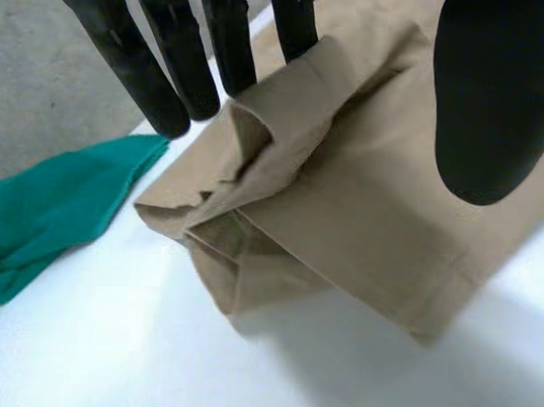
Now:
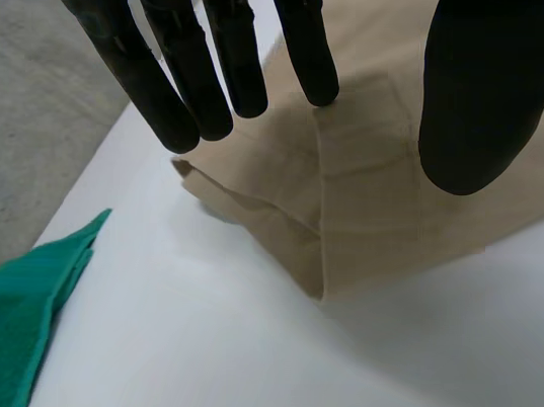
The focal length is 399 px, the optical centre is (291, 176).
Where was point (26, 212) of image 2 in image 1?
[123, 113]
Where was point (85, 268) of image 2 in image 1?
[160, 158]
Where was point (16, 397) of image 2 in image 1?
[99, 224]
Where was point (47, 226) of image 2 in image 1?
[134, 129]
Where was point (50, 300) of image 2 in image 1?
[132, 171]
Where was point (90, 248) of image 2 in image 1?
[167, 146]
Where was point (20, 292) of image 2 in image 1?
[114, 161]
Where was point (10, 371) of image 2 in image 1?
[98, 207]
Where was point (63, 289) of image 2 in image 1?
[142, 167]
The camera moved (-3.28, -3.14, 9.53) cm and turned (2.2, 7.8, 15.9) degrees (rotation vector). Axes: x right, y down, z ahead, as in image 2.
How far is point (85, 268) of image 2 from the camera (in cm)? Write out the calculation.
In image 1: (160, 158)
Lens distortion: small
Without the rotation = (160, 158) rotated by (-2.2, -7.8, -15.9) degrees = (99, 219)
Disparity in y = 219 − 268 = -49 px
Pixels from centre = 219 − 176 = 43 px
Depth = (focal length × move down − pixels from centre × move ahead) / disparity = (399 × (-3.14) − 43 × 9.53) / (-49) = (-1252.86 − 409.79) / (-49) = -1662.65 / (-49) = 33.9 cm
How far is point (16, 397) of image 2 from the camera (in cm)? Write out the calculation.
In image 1: (99, 224)
Lens distortion: small
Without the rotation = (99, 224) rotated by (-2.2, -7.8, -15.9) degrees = (51, 307)
Disparity in y = 307 − 397 = -90 px
Pixels from centre = 307 − 176 = 131 px
Depth = (focal length × move down − pixels from centre × move ahead) / disparity = (399 × (-3.14) − 131 × 9.53) / (-90) = (-1252.86 − 1248.43) / (-90) = -2501.29 / (-90) = 27.8 cm
